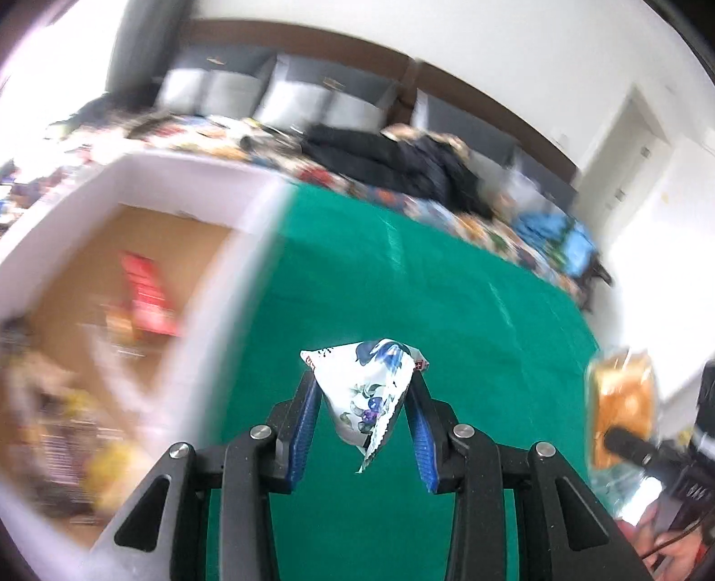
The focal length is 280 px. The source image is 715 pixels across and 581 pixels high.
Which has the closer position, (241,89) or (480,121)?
(241,89)

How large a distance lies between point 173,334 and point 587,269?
5.756 ft

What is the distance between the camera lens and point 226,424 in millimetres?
208

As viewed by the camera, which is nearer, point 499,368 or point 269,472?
point 269,472

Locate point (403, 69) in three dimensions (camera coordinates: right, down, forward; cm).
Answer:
(22.5, -111.1, 105.7)

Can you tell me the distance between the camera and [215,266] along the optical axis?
0.323 metres

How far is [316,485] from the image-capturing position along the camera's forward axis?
0.646ft

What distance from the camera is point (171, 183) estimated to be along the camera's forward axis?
0.331 m

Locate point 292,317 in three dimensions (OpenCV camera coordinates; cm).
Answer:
(-7.6, 3.1, 32.0)

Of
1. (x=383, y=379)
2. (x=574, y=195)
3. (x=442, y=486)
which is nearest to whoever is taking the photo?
(x=442, y=486)

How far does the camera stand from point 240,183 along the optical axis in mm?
344

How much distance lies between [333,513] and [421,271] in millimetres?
405

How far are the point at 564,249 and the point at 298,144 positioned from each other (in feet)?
4.951

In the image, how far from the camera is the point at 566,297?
0.756 m

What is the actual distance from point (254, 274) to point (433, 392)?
26.9 centimetres

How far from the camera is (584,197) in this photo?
4.792 ft

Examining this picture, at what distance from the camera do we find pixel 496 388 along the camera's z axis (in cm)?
35.2
